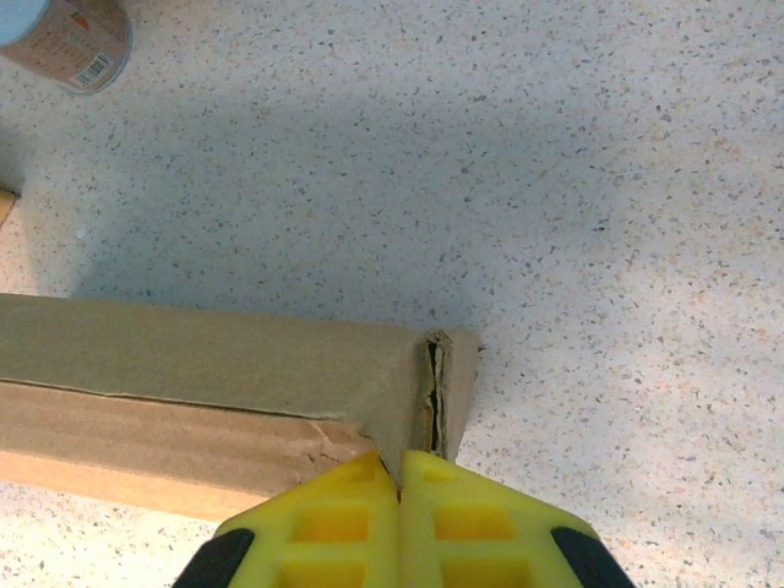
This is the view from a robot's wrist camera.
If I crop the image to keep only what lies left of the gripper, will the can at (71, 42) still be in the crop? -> yes
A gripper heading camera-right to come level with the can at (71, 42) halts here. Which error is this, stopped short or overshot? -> overshot
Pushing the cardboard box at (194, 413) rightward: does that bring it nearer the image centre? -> yes
